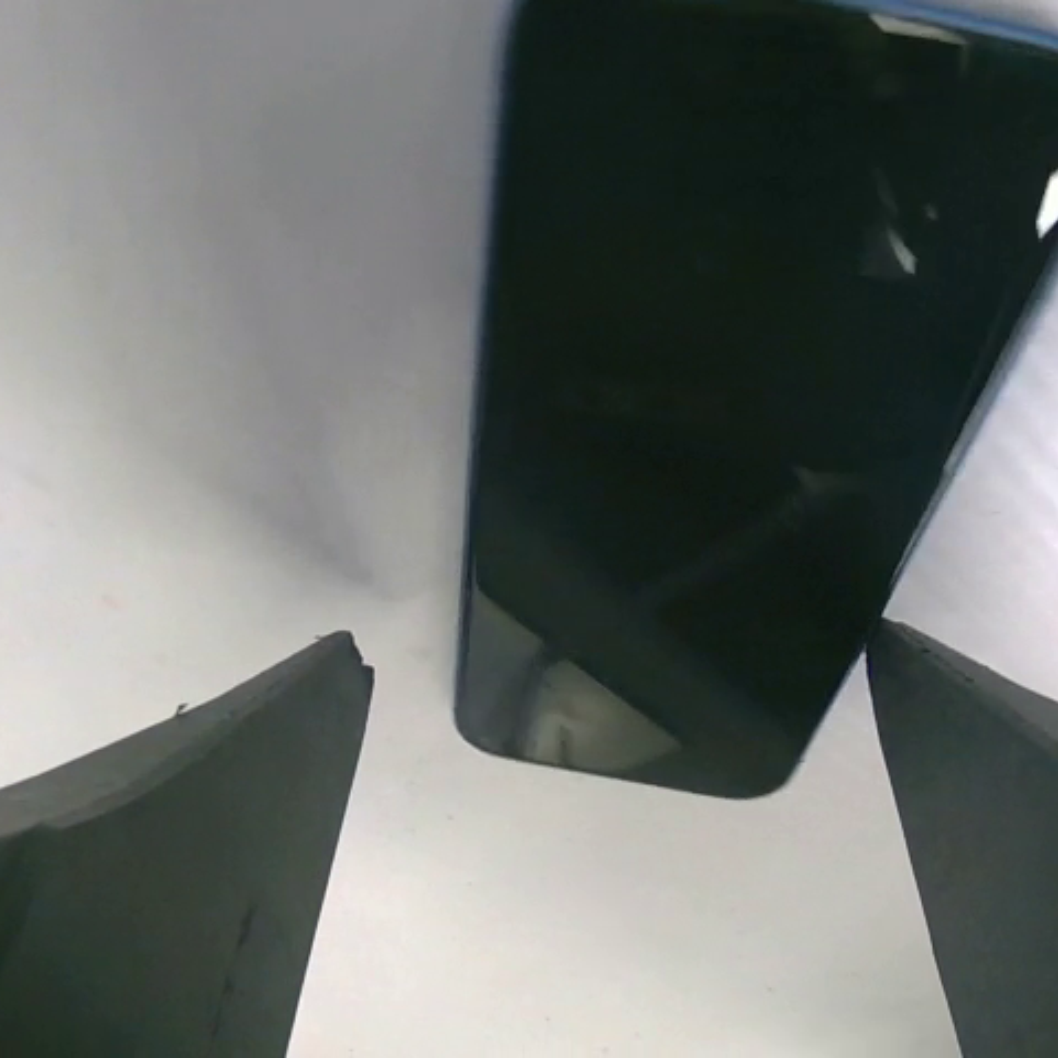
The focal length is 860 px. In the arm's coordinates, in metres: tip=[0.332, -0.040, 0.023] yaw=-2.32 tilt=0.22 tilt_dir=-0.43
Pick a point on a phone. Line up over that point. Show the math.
Phone: at (781, 225)
Going straight down, the gripper lands at: (619, 616)
Gap right in the image ≈ 0.022 m
Gap up in the image ≈ 0.071 m
Image right, in the arm's axes = (cos(yaw), sin(yaw)) = (cos(-2.32), sin(-2.32)) = (-0.681, -0.732)
Image up, in the arm's axes = (-sin(yaw), cos(yaw)) = (0.732, -0.681)
Move = gap right · image right + gap up · image up = 0.022 · (-0.681, -0.732) + 0.071 · (0.732, -0.681) = (0.037, -0.064) m
New position = tip + move = (0.332, -0.040) + (0.037, -0.064) = (0.369, -0.104) m
Length of the move = √(0.037² + (-0.064)²) = 0.074 m
Lined up before the move (within 0.02 m)? 0.074 ≥ 0.02, so no
